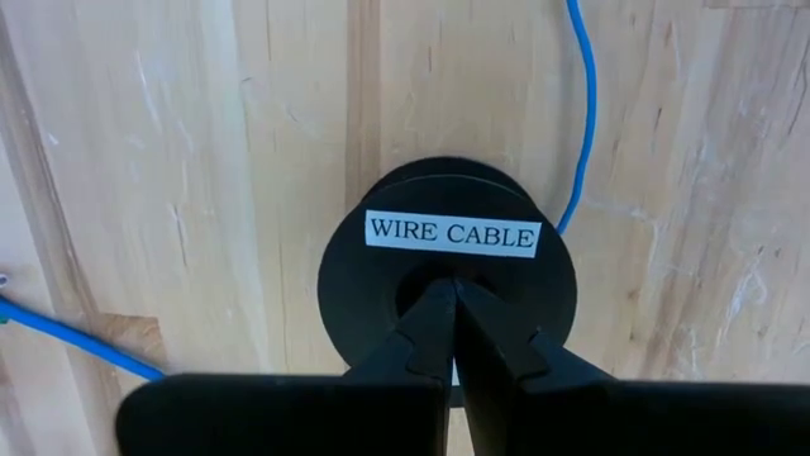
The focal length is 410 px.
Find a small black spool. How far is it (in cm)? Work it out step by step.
Position in the image: (361, 285)
Endpoints: (318, 270), (564, 243)
Size in pixels = √((564 - 318)² + (270 - 243)²) = 247 px
Real size ≈ 6.7 cm
Depth = focal length × real size / size in pixels = 410 × 6.7 / 247 = 11.1 cm
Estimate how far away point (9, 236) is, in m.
0.15
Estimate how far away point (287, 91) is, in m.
0.13
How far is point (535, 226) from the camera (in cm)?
10.5
